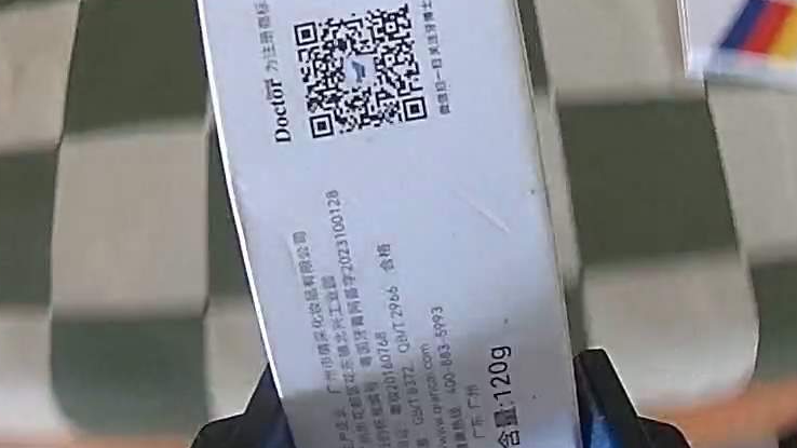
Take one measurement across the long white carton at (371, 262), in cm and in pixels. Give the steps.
Real size ≈ 4.5 cm
Endpoints: (249, 282), (553, 233)
Size in the image = √((553 − 249)² + (282 − 233)²) = 308 px
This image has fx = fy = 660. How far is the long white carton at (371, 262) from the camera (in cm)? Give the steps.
Depth = focal length × real size ÷ size in the image = 660 × 4.5 ÷ 308 = 9.6 cm
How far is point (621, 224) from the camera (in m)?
0.278
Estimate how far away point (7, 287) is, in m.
0.261
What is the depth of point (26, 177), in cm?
27.5
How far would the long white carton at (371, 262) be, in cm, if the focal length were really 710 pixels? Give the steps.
Depth = focal length × real size ÷ size in the image = 710 × 4.5 ÷ 308 = 10.4 cm
